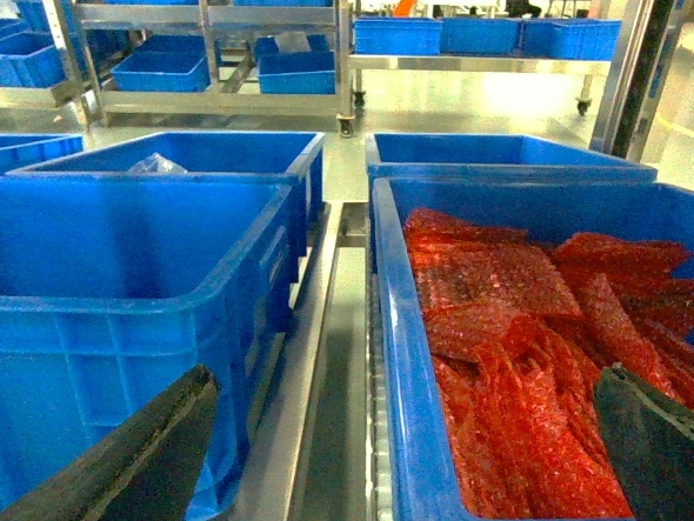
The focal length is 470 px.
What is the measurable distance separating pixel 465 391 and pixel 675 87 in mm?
755

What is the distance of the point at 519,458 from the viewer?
254 millimetres

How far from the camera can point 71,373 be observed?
26.4 centimetres

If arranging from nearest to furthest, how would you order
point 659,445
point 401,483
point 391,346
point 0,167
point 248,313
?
point 659,445 → point 401,483 → point 391,346 → point 248,313 → point 0,167

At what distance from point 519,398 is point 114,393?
9.54 inches

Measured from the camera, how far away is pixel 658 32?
2.374 feet

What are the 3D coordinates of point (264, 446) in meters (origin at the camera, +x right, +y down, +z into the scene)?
(-0.065, 0.148, 0.374)

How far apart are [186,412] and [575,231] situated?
59.5 cm

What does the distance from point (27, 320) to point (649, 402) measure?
0.923ft

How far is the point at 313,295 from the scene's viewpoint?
624 mm

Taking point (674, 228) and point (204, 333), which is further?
point (674, 228)

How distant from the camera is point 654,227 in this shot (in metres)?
0.56

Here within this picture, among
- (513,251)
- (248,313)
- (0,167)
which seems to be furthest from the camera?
(0,167)

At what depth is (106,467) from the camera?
71 millimetres

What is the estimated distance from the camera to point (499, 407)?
29.2 centimetres

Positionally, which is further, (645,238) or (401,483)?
(645,238)

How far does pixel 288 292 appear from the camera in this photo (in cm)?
57.9

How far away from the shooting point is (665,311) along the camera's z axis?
466mm

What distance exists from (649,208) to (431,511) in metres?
0.57

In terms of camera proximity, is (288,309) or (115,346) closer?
(115,346)

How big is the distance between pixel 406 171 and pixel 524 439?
37.8 cm

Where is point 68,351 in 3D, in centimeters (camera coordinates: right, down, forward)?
(-15.0, 4.9, 25.9)

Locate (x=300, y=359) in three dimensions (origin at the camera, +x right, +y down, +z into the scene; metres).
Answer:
(-0.048, 0.103, 0.490)
